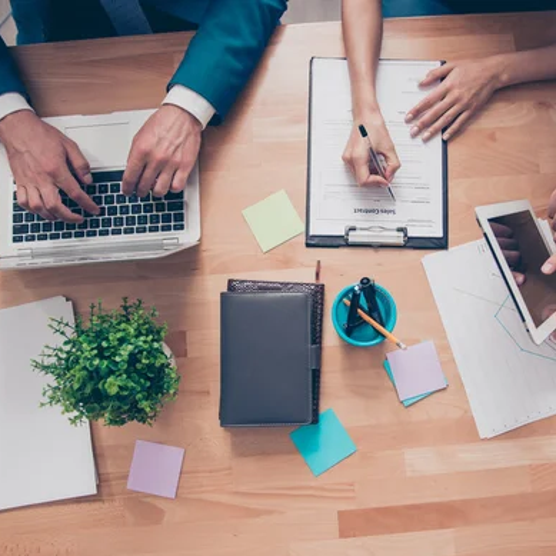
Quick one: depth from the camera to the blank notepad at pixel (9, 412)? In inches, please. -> 43.9 in.
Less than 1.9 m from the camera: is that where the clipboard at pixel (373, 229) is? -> Yes.
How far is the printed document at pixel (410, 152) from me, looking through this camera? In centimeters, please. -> 117.1 cm.
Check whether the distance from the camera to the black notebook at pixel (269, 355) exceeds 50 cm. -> Yes.
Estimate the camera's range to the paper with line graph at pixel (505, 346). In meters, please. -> 1.129 m.
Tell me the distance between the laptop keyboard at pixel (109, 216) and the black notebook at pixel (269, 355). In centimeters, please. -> 33.2 cm.
